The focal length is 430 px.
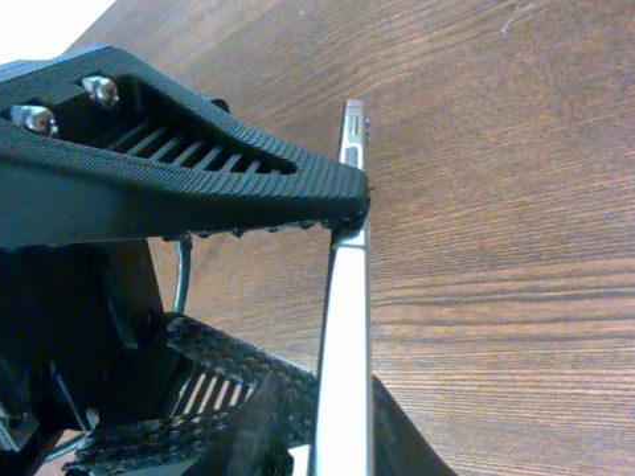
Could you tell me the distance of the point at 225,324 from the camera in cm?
35.6

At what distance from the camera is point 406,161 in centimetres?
26.5

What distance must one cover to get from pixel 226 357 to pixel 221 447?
90 millimetres

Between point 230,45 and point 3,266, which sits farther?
point 230,45

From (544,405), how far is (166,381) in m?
0.18

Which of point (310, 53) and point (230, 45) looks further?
point (230, 45)

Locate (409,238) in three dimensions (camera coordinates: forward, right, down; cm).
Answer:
(26.0, 5.6, 0.0)

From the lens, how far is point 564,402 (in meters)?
0.20

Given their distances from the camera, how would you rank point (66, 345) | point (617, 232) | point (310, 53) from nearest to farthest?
point (66, 345) → point (617, 232) → point (310, 53)

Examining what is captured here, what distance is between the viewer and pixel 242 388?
0.14 meters

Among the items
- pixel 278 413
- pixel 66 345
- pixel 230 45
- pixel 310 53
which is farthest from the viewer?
pixel 230 45

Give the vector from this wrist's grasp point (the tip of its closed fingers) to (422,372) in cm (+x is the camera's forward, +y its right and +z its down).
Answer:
(15.2, 6.0, 4.3)

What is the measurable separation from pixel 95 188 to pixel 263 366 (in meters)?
0.09

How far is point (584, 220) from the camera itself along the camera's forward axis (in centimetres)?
20.3

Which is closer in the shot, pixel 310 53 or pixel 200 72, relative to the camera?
pixel 310 53

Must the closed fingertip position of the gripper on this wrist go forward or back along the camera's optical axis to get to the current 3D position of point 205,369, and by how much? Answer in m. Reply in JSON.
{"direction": "forward", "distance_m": 0.052}

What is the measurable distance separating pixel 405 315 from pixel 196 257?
210 millimetres

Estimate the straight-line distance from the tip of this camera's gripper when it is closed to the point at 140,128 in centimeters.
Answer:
7.4

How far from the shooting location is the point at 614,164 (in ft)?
0.65

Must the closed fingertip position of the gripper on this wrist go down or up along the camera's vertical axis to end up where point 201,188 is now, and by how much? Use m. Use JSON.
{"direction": "up", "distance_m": 0.044}

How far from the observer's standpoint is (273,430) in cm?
8.0

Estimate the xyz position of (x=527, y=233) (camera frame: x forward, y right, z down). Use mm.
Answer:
(219, 108, -2)

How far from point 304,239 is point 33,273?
0.711ft

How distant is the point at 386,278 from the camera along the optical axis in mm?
267

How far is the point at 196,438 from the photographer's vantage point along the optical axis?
12.5cm

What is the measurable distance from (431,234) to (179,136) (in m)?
0.18

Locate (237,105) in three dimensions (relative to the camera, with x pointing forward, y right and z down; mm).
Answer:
(369, -68, -114)
